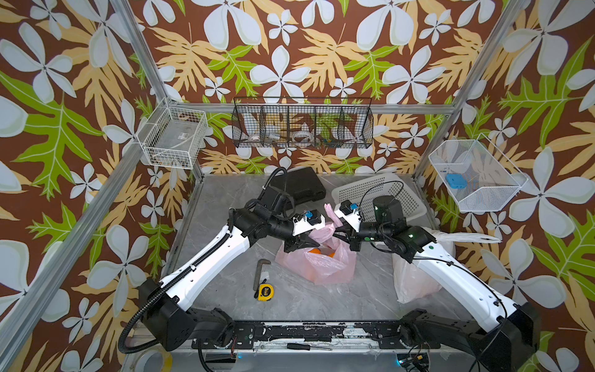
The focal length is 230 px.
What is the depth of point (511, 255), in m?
0.709
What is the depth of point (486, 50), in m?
0.783
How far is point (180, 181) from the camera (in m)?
1.084
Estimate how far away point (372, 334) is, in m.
0.764
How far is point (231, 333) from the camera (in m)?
0.676
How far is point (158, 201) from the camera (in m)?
0.900
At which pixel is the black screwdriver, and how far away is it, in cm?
(293, 346), 72.8 cm
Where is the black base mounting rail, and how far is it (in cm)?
(333, 334), 76.8 cm
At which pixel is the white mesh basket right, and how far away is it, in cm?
(479, 177), 83.3 cm
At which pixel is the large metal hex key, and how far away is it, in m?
(260, 262), 0.919 m
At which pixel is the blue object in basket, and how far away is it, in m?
(455, 180), 0.842 m
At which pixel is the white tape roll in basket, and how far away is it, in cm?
(299, 135), 100.1 cm
